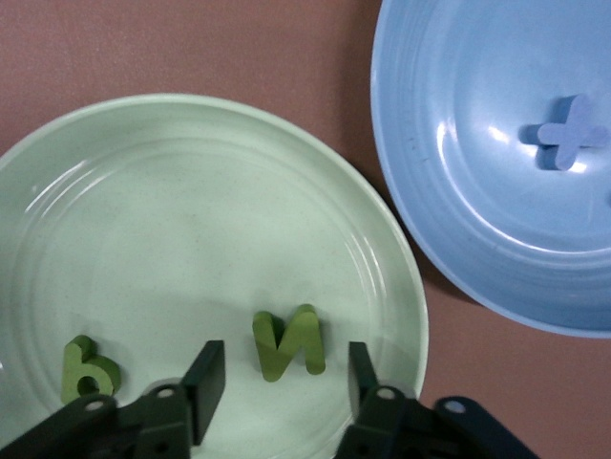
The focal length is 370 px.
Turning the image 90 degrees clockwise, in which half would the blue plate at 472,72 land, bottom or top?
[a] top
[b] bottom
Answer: b
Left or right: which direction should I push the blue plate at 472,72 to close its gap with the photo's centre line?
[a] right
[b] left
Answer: b
